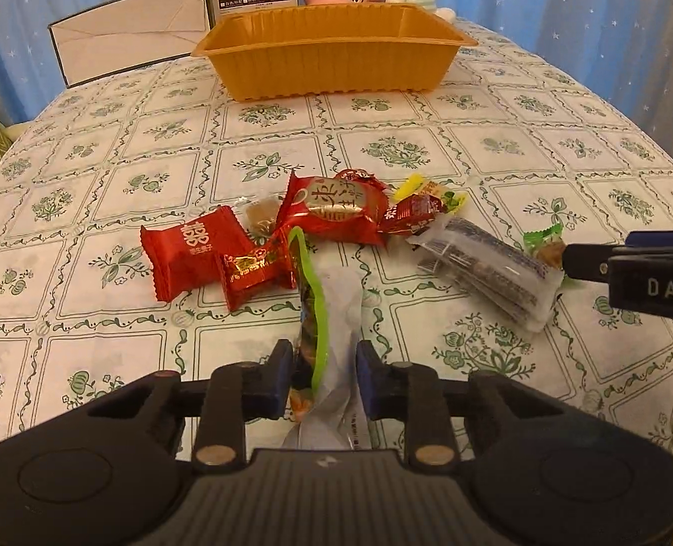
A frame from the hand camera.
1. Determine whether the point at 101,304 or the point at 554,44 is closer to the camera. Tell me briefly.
the point at 101,304
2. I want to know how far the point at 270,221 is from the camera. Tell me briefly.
Somewhere near 22.1cm.
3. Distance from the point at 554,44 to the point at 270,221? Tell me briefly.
Straight line: 92.6cm.
